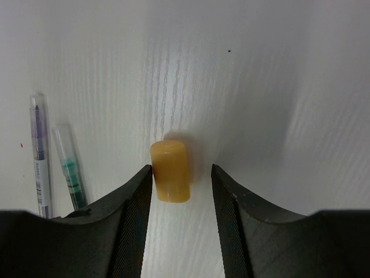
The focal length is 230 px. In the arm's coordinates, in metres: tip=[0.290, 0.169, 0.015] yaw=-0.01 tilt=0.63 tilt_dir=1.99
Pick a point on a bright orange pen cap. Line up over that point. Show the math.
Bright orange pen cap: pixel (170, 171)
Going straight down, the gripper lands at: (180, 171)
Gap right in the image ≈ -0.005 m
Gap up in the image ≈ 0.002 m
Image right, in the arm's axes = (cos(yaw), sin(yaw)) = (cos(-0.01), sin(-0.01)) = (1.000, -0.010)
Image up, in the arm's axes = (-sin(yaw), cos(yaw)) = (0.010, 1.000)
Move = gap right × image right + gap up × image up = -0.005 × (1.000, -0.010) + 0.002 × (0.010, 1.000) = (-0.005, 0.002) m
Goal = tip + move = (0.290, 0.169) + (-0.005, 0.002) = (0.285, 0.171) m
Length of the move = √((-0.005)² + 0.002²) = 0.005 m
Lined up before the move (within 0.02 m)? 0.005 < 0.02, so yes
